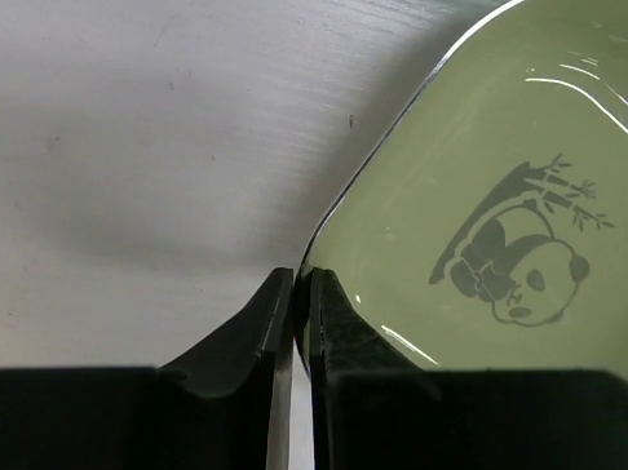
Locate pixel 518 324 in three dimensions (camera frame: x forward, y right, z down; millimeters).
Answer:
(181, 74, 32)

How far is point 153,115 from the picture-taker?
0.15m

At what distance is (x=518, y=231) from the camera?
0.17 meters

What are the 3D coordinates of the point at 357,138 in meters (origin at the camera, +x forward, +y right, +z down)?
(0.157, 0.014, -0.030)

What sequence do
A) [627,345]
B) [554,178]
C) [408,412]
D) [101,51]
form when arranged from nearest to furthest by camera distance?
[408,412] < [101,51] < [554,178] < [627,345]

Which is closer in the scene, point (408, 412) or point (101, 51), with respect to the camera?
point (408, 412)

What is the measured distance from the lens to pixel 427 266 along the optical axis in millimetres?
173

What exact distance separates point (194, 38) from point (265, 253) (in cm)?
6.9

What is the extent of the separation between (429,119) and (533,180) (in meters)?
0.04

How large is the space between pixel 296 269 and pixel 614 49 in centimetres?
12.3

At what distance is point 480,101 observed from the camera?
15.8 centimetres

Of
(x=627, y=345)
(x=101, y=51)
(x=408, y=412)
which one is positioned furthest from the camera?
(x=627, y=345)

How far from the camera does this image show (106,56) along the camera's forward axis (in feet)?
0.47

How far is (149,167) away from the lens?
6.08 inches

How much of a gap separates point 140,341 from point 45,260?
4.0 cm

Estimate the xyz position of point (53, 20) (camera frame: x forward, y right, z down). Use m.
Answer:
(0.139, -0.072, -0.060)

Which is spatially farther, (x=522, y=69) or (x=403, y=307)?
(x=403, y=307)

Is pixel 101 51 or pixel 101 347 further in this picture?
pixel 101 347

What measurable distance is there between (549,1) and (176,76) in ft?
0.37

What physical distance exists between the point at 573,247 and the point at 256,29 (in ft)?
0.42

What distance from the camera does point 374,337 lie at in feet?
0.30

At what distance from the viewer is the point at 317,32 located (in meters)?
0.15

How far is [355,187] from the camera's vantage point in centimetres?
16.3
